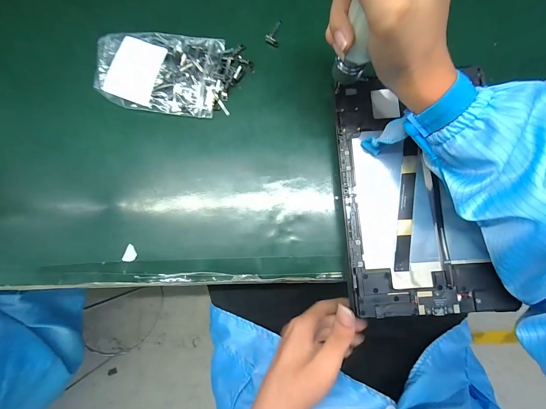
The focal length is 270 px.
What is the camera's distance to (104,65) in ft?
0.982

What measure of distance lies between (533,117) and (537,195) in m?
0.063

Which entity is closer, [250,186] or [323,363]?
[323,363]

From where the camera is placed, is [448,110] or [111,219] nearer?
[448,110]

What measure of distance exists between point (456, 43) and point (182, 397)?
1.448 meters

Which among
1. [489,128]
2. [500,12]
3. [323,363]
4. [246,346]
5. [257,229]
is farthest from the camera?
[500,12]

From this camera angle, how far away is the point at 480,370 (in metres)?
0.450

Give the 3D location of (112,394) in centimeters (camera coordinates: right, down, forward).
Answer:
(-57.9, 68.9, 97.1)

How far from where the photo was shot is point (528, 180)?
183 millimetres

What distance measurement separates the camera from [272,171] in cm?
30.1

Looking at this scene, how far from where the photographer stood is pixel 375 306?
0.821ft

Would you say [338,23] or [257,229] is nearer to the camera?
[338,23]

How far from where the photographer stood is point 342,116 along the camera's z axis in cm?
27.8

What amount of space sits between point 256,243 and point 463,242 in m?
0.208

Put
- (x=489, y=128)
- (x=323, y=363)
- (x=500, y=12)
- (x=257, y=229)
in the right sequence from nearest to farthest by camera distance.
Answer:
(x=489, y=128) → (x=323, y=363) → (x=257, y=229) → (x=500, y=12)

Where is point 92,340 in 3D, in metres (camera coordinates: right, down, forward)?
(-0.631, 0.477, 0.939)

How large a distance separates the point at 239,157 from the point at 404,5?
19.8cm

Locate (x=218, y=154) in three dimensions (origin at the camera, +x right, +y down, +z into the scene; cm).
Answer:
(-6.2, -5.7, 30.6)

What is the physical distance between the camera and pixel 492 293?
24.4cm

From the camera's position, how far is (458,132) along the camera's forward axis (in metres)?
0.200

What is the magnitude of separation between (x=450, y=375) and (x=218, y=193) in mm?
401

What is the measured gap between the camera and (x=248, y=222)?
0.963 feet

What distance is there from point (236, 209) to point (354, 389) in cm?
24.5
